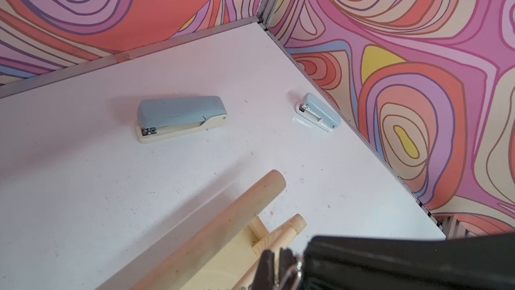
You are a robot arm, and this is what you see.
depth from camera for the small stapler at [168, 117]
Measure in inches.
15.3 inches
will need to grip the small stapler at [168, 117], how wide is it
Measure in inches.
2.5 inches
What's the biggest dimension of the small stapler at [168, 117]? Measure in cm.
14.1 centimeters
